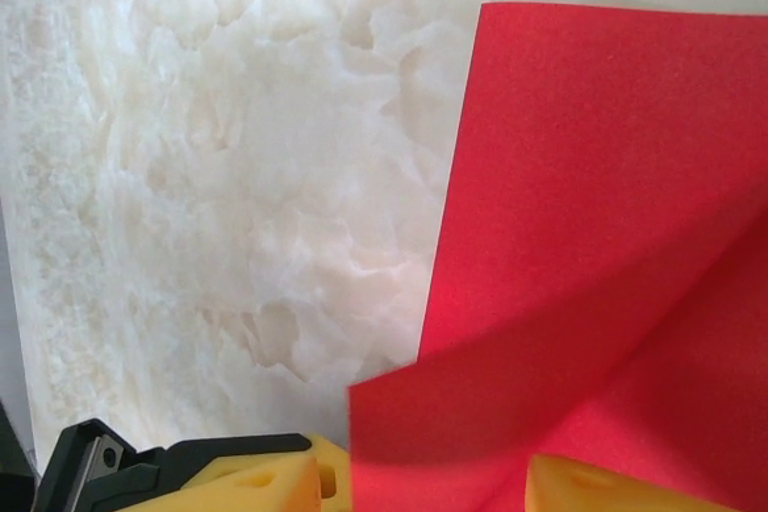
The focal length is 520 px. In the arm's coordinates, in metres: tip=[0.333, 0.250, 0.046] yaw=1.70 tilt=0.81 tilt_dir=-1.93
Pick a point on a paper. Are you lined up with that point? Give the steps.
Paper: at (618, 199)
Going straight down, the gripper lands at: (521, 427)
Offset right in the picture ~ 0.021 m
Offset up in the picture ~ 0.050 m
Picture right, in the arm's axes = (cos(yaw), sin(yaw)) = (cos(1.70), sin(1.70)) = (-0.129, 0.992)
Picture up, in the arm's axes = (-sin(yaw), cos(yaw)) = (-0.992, -0.129)
Move = offset right * picture right + offset up * picture up = 0.021 * (-0.129, 0.992) + 0.050 * (-0.992, -0.129) = (-0.052, 0.014) m
Target = tip + move = (0.333, 0.250) + (-0.052, 0.014) = (0.281, 0.264) m
Distance to move = sqrt((-0.052)**2 + 0.014**2) = 0.054 m
Lined up (within 0.02 m)? 0.054 >= 0.02, so no
